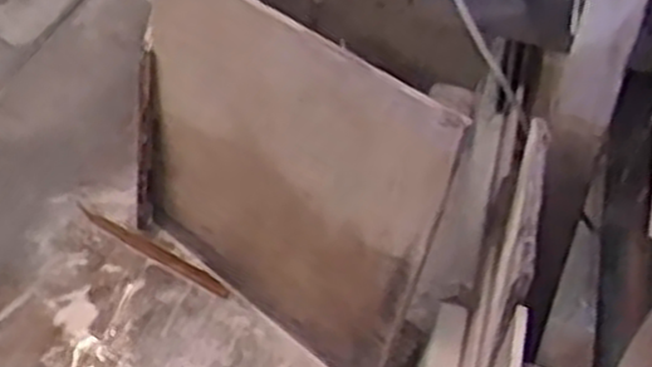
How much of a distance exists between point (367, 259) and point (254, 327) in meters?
0.339

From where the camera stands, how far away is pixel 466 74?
2.068 metres

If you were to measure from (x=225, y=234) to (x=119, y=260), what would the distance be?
24.2 centimetres

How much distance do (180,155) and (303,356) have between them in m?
0.405

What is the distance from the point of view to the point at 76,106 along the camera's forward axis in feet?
6.449

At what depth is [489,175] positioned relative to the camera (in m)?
1.635

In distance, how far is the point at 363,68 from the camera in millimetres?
1197

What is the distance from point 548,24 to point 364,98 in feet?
0.984

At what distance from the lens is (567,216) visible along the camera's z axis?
1.270 m

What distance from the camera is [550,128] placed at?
3.900 feet

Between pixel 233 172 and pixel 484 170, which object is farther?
pixel 484 170

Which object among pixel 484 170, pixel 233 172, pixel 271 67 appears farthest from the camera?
pixel 484 170

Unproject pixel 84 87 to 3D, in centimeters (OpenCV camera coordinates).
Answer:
(-54.4, -21.9, 201.4)

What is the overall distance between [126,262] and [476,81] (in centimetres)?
87.2

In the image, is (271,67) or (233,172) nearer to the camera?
(271,67)

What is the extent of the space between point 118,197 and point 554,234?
863mm

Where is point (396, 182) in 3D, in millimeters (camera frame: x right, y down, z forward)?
(88, 0, 1216)

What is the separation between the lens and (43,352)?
148.0 cm

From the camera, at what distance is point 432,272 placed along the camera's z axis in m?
1.740

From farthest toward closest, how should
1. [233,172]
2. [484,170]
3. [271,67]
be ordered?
[484,170] → [233,172] → [271,67]

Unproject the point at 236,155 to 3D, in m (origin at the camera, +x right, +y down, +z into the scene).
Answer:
(-0.142, -0.045, 1.445)

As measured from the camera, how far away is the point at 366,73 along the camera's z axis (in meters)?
1.193

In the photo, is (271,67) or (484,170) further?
(484,170)
